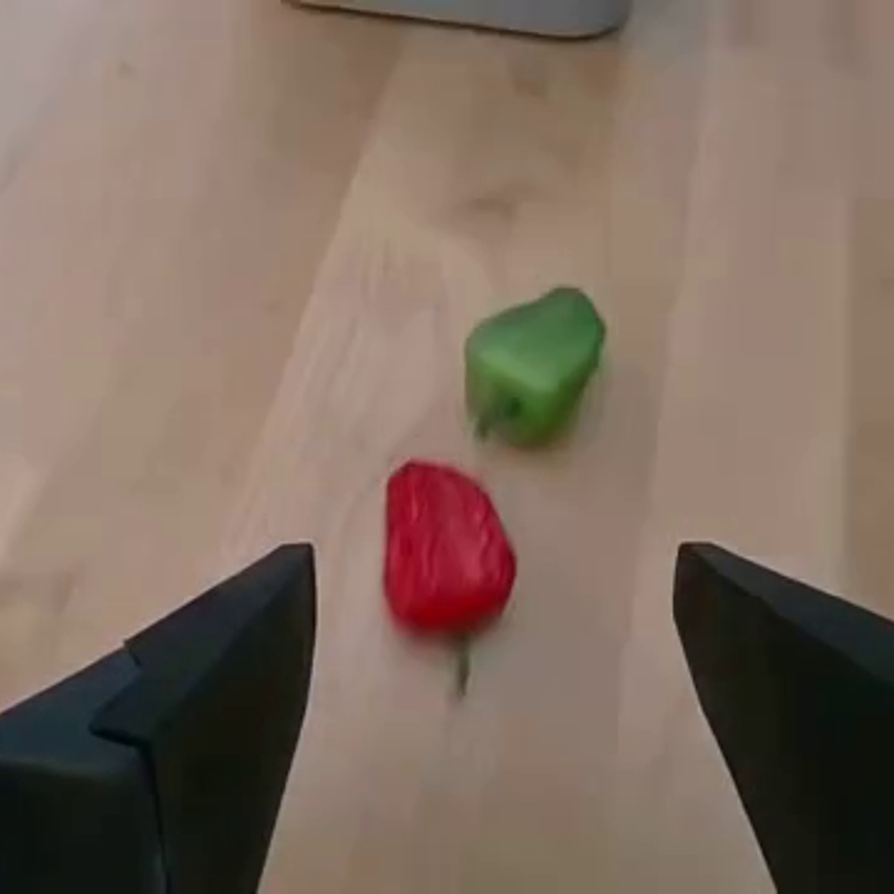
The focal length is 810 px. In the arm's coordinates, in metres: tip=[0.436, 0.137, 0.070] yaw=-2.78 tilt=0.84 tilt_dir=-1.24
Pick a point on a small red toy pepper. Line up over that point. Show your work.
Small red toy pepper: at (450, 550)
Spot straight below the gripper: (467, 698)
Gap right in the image ≈ -0.005 m
Gap up in the image ≈ 0.024 m
Image right, in the arm's axes = (cos(yaw), sin(yaw)) = (cos(-2.78), sin(-2.78)) = (-0.935, -0.354)
Image up, in the arm's axes = (-sin(yaw), cos(yaw)) = (0.354, -0.935)
Move = gap right × image right + gap up × image up = -0.005 × (-0.935, -0.354) + 0.024 × (0.354, -0.935) = (0.013, -0.021) m
Goal = tip + move = (0.436, 0.137) + (0.013, -0.021) = (0.449, 0.116) m
Length of the move = √(0.013² + (-0.021)²) = 0.025 m
Lined up already (within 0.02 m)? 0.025 ≥ 0.02, so no
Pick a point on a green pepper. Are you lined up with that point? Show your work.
Green pepper: at (532, 351)
Spot straight below the gripper: (467, 698)
Gap right in the image ≈ 0.014 m
Gap up in the image ≈ 0.071 m
Image right, in the arm's axes = (cos(yaw), sin(yaw)) = (cos(-2.78), sin(-2.78)) = (-0.935, -0.354)
Image up, in the arm's axes = (-sin(yaw), cos(yaw)) = (0.354, -0.935)
Move = gap right × image right + gap up × image up = 0.014 × (-0.935, -0.354) + 0.071 × (0.354, -0.935) = (0.012, -0.071) m
Goal = tip + move = (0.436, 0.137) + (0.012, -0.071) = (0.448, 0.066) m
Length of the move = √(0.012² + (-0.071)²) = 0.072 m
Lined up (within 0.02 m)? 0.072 ≥ 0.02, so no
